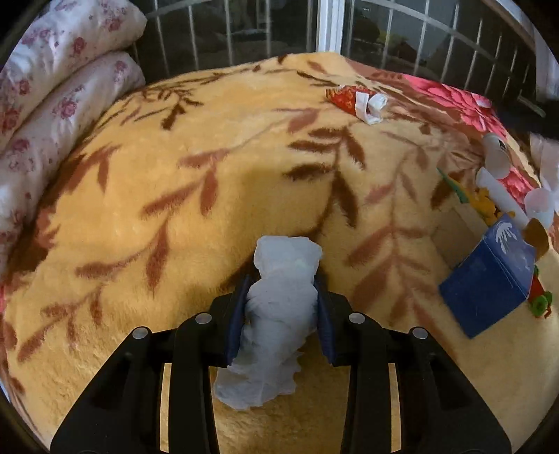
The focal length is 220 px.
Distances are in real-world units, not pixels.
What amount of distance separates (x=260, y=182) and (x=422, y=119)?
11.21 inches

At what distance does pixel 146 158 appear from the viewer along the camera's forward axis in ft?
0.552

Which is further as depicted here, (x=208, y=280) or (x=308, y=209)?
(x=308, y=209)

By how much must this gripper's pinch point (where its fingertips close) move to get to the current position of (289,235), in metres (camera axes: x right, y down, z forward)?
(0.005, -0.030, 0.000)

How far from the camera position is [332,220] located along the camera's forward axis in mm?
138

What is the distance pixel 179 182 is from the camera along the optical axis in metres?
0.151

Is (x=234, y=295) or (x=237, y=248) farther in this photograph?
(x=237, y=248)

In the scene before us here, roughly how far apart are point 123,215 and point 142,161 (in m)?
0.059

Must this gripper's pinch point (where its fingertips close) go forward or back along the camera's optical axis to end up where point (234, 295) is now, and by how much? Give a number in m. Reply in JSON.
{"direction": "back", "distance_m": 0.040}

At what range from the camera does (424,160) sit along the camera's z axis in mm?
183

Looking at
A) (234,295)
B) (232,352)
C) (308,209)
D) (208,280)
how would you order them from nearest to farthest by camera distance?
(232,352) < (234,295) < (208,280) < (308,209)

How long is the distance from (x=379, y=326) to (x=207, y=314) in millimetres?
66

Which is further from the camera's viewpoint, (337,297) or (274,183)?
(274,183)

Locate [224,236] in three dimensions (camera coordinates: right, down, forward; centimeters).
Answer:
(-3.5, 0.6, 13.0)

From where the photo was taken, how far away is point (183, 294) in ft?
0.353

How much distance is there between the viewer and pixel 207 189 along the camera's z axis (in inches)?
5.81

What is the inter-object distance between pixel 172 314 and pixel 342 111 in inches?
10.44

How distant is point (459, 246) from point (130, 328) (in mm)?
216

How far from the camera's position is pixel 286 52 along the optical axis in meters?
0.440

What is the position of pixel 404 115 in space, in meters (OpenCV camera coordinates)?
(0.180, -0.164, 0.245)

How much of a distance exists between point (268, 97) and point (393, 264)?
0.812 feet

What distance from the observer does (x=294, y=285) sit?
0.091 metres

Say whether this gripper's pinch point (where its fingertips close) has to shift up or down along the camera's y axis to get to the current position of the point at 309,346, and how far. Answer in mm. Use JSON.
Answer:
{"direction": "down", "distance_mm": 23}

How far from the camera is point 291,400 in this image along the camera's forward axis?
7.5 cm

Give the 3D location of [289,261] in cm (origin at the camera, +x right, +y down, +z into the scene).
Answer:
(0.4, 1.6, 10.1)

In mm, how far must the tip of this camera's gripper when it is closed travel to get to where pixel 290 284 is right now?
40

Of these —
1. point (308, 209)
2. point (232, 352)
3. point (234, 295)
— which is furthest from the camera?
point (308, 209)
